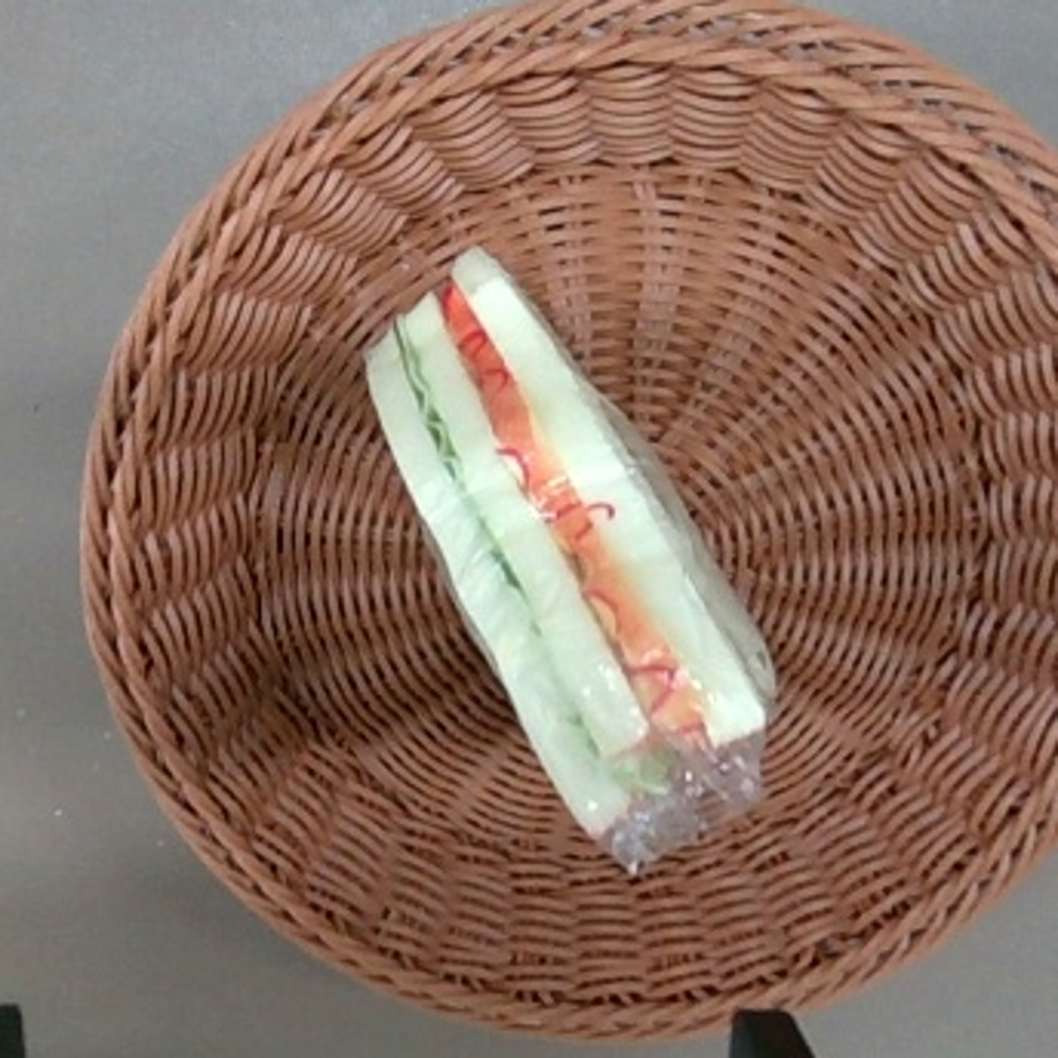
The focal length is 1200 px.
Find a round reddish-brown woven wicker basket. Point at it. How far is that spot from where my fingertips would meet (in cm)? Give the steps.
Where the fingertips would meet: at (387, 1026), depth ≈ 16.3 cm
Round reddish-brown woven wicker basket: at (899, 505), depth ≈ 34.8 cm
Forward = object depth - fingertip depth = 34.8 - 16.3 = 18.5 cm
Right of the fingertips ≈ 13.6 cm
Down from the fingertips ≈ -9.3 cm
Distance = √(forward² + right² + down²) = √(18.5² + 13.6² + (-9.3)²) = 24.8 cm
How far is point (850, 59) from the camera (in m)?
0.267
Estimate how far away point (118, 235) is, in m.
0.341
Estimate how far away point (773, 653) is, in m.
0.364
